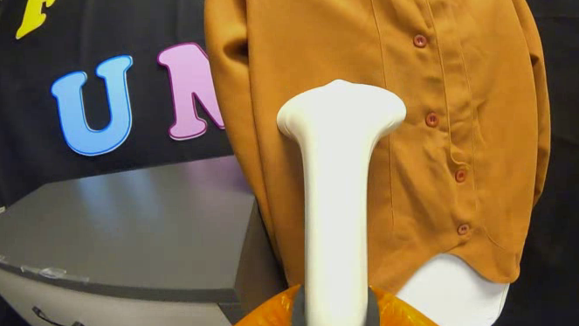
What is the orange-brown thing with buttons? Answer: a shirt
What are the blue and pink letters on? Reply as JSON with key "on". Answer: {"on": "black backdrop"}
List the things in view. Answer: buttoned shirt, colourful letters, black backdrop, grey-topped furniture, white T-shaped object
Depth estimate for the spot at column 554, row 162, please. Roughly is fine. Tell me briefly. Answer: I'd estimate 510 mm.
